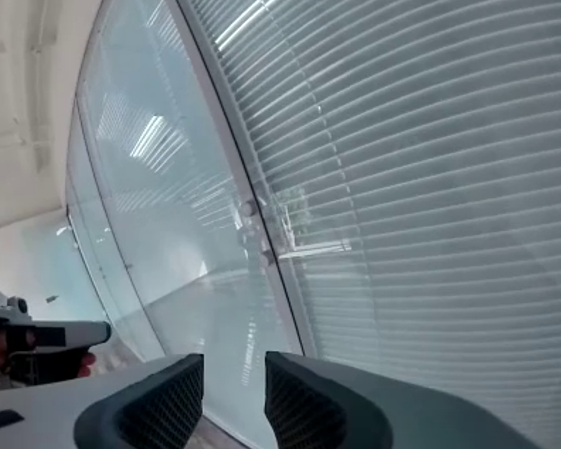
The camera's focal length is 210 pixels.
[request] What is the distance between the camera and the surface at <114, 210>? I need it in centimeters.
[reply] 95.8 centimeters
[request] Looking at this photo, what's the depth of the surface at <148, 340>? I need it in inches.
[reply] 51.6 inches
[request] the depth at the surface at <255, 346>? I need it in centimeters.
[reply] 56.6 centimeters
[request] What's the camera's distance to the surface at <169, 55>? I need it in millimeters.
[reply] 452 millimeters
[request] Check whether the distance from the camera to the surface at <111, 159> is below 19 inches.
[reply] Nope
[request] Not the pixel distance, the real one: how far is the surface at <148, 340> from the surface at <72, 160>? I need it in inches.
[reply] 69.3 inches
